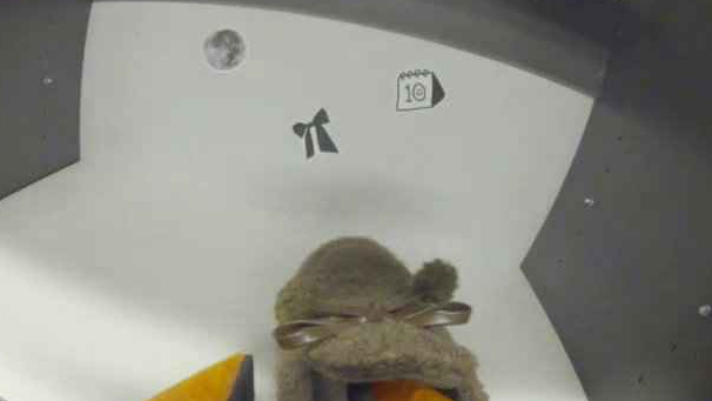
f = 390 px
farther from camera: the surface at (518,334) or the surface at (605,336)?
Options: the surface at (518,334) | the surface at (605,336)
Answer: the surface at (518,334)
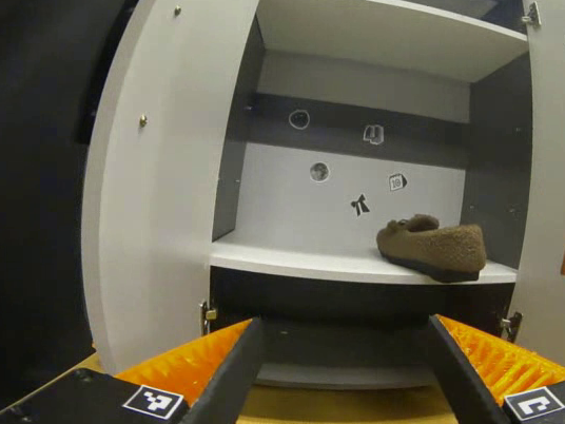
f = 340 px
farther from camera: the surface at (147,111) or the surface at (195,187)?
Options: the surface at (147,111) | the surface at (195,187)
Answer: the surface at (195,187)
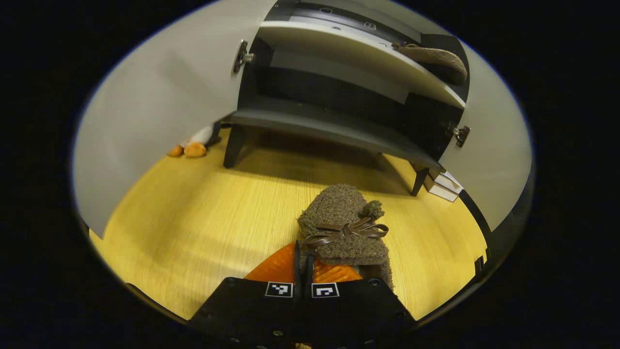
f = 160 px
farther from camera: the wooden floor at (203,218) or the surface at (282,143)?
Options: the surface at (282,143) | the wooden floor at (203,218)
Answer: the surface at (282,143)
